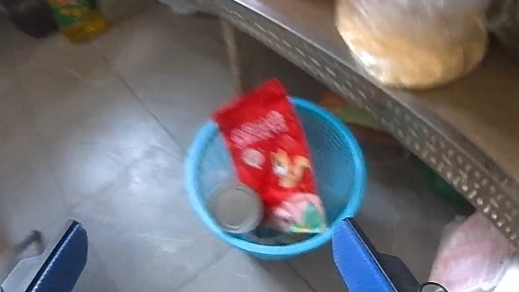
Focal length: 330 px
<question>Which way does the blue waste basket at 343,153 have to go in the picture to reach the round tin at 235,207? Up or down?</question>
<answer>down</answer>
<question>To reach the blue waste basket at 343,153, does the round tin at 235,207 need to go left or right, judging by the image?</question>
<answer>right</answer>
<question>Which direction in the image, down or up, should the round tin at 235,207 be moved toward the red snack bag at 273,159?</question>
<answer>up</answer>
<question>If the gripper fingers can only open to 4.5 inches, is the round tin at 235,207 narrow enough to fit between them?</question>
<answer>yes</answer>
